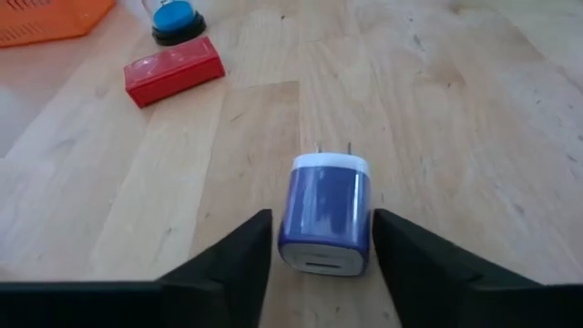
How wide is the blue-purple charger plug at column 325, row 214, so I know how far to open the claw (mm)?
Something like 27 mm.
